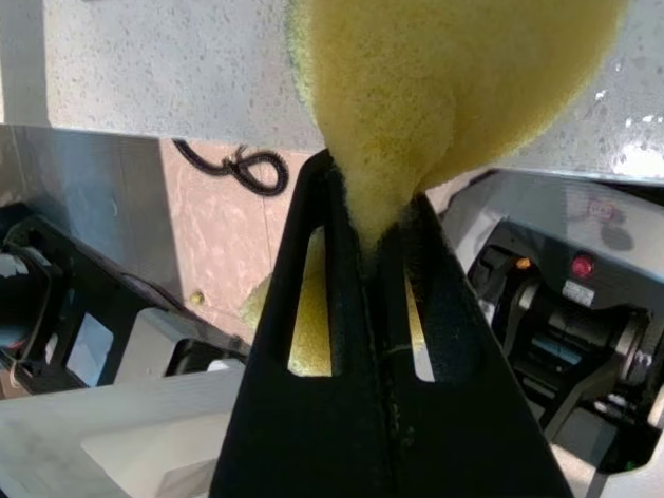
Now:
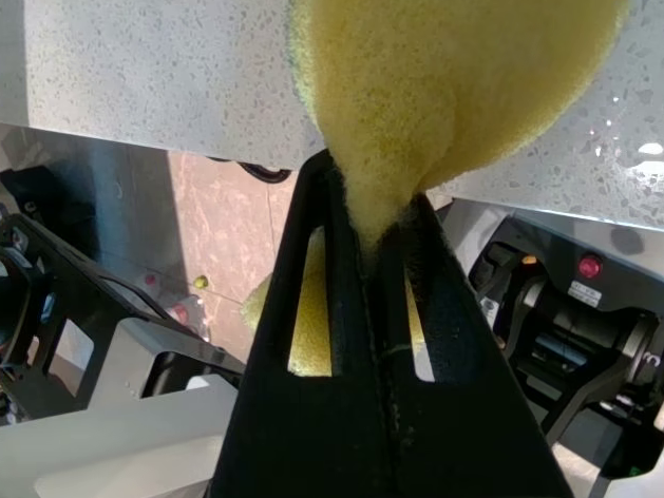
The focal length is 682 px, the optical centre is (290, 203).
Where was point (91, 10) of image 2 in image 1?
[119, 11]
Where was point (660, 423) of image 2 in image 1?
[653, 419]
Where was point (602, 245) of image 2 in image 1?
[593, 244]
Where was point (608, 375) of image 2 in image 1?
[602, 372]
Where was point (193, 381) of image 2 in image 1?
[213, 364]
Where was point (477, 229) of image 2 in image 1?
[473, 233]
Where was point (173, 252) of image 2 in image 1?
[169, 269]
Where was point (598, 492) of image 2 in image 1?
[595, 489]
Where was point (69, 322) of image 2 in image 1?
[88, 316]
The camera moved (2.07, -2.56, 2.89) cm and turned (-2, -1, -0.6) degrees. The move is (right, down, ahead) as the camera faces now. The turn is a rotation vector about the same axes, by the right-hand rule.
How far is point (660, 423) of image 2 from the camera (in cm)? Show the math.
Same point in image 1: (653, 419)
Lens distortion: small
Corrected for the turn = (653, 419) rotated by (2, 1, 0.6) degrees = (662, 399)
Disparity in y = 399 - 423 = -24 px
Pixels from centre = 399 - 203 = 196 px
Depth = (focal length * move down - pixels from centre * move ahead) / disparity = (682 * (-2.56) - 196 * 2.89) / (-24) = (-1745.92 - 566.44) / (-24) = -2312.36 / (-24) = 96.3 cm
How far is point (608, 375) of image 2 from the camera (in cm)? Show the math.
Same point in image 1: (602, 372)
Lens distortion: small
Corrected for the turn = (602, 372) rotated by (2, 1, 0.6) degrees = (612, 352)
Disparity in y = 352 - 375 = -23 px
Pixels from centre = 352 - 203 = 149 px
Depth = (focal length * move down - pixels from centre * move ahead) / disparity = (682 * (-2.56) - 149 * 2.89) / (-23) = (-1745.92 - 430.61) / (-23) = -2176.53 / (-23) = 94.6 cm
